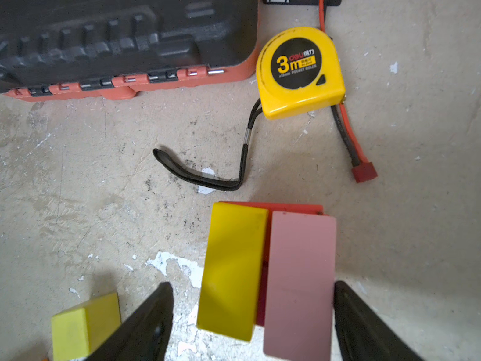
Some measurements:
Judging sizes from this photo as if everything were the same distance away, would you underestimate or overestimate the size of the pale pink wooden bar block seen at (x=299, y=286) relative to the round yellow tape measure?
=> overestimate
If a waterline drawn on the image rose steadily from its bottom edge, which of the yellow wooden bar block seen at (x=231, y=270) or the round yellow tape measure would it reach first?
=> the yellow wooden bar block
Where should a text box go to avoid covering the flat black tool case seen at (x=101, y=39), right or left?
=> right
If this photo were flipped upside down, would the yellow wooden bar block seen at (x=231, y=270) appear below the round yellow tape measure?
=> no
